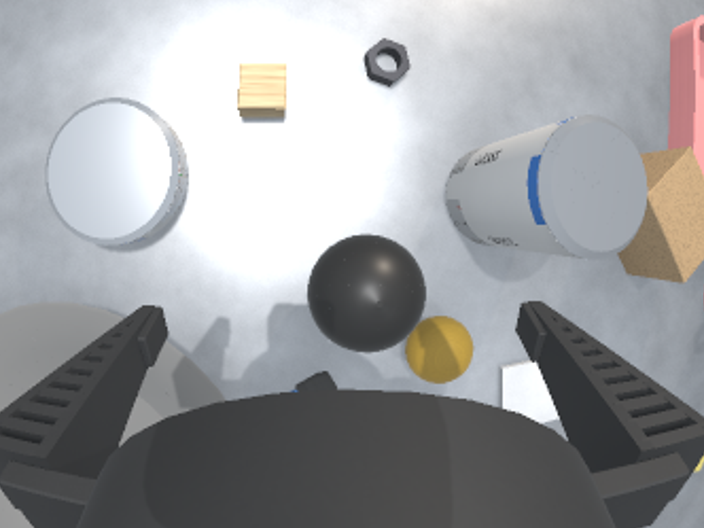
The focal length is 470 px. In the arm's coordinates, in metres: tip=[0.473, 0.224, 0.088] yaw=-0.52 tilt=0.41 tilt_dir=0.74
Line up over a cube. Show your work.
Cube: pixel (261, 90)
Going straight down, the gripper lands at: (305, 263)
Offset right in the picture ≈ -0.027 m
Offset up in the picture ≈ 0.101 m
Picture right, in the arm's axes = (cos(yaw), sin(yaw)) = (cos(-0.52), sin(-0.52)) = (0.868, -0.497)
Picture up, in the arm's axes = (-sin(yaw), cos(yaw)) = (0.497, 0.868)
Move = offset right * picture right + offset up * picture up = -0.027 * (0.868, -0.497) + 0.101 * (0.497, 0.868) = (0.027, 0.101) m
Target = tip + move = (0.473, 0.224) + (0.027, 0.101) = (0.500, 0.325) m
Length of the move = sqrt(0.027^2 + 0.101^2) = 0.105 m
Lined up before moving (within 0.02 m)? 0.105 >= 0.02, so no
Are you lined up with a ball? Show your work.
Ball: pixel (365, 293)
Going straight down, the gripper lands at: (305, 263)
Offset right in the picture ≈ 0.025 m
Offset up in the picture ≈ -0.009 m
Picture right, in the arm's axes = (cos(yaw), sin(yaw)) = (cos(-0.52), sin(-0.52)) = (0.868, -0.497)
Picture up, in the arm's axes = (-sin(yaw), cos(yaw)) = (0.497, 0.868)
Move = offset right * picture right + offset up * picture up = 0.025 * (0.868, -0.497) + (-0.009) * (0.497, 0.868) = (0.017, -0.020) m
Target = tip + move = (0.473, 0.224) + (0.017, -0.020) = (0.490, 0.204) m
Length of the move = sqrt(0.017^2 + (-0.020)^2) = 0.026 m
Lined up (within 0.02 m)? 0.026 >= 0.02, so no
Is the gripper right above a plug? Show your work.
Plug: pixel (317, 382)
Going straight down, the gripper lands at: (305, 263)
Offset right in the picture ≈ 0.005 m
Offset up in the picture ≈ -0.075 m
Picture right, in the arm's axes = (cos(yaw), sin(yaw)) = (cos(-0.52), sin(-0.52)) = (0.868, -0.497)
Picture up, in the arm's axes = (-sin(yaw), cos(yaw)) = (0.497, 0.868)
Move = offset right * picture right + offset up * picture up = 0.005 * (0.868, -0.497) + (-0.075) * (0.497, 0.868) = (-0.033, -0.068) m
Target = tip + move = (0.473, 0.224) + (-0.033, -0.068) = (0.440, 0.156) m
Length of the move = sqrt((-0.033)^2 + (-0.068)^2) = 0.076 m
Lined up (within 0.02 m)? 0.076 >= 0.02, so no
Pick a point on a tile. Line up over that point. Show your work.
Tile: pixel (526, 393)
Going straight down, the gripper lands at: (305, 263)
Offset right in the picture ≈ 0.157 m
Offset up in the picture ≈ -0.100 m
Picture right, in the arm's axes = (cos(yaw), sin(yaw)) = (cos(-0.52), sin(-0.52)) = (0.868, -0.497)
Picture up, in the arm's axes = (-sin(yaw), cos(yaw)) = (0.497, 0.868)
Move = offset right * picture right + offset up * picture up = 0.157 * (0.868, -0.497) + (-0.100) * (0.497, 0.868) = (0.087, -0.165) m
Target = tip + move = (0.473, 0.224) + (0.087, -0.165) = (0.560, 0.059) m
Length of the move = sqrt(0.087^2 + (-0.165)^2) = 0.187 m
Lined up before moving (within 0.02 m)? 0.187 >= 0.02, so no
